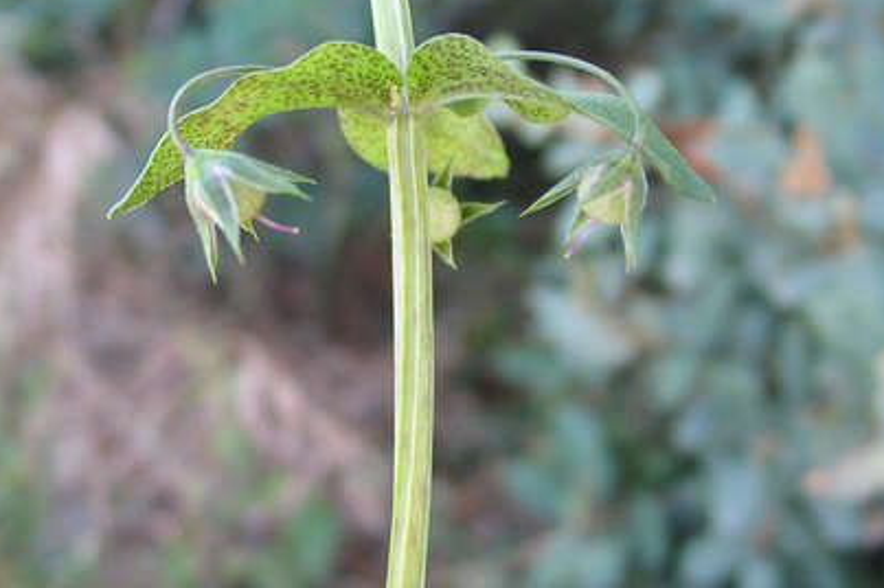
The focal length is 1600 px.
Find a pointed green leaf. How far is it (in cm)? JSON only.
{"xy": [273, 97], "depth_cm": 10.3}
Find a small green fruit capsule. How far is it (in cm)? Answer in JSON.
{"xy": [610, 189], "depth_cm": 10.0}
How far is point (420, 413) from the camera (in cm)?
9.3
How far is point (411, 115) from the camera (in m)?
0.105
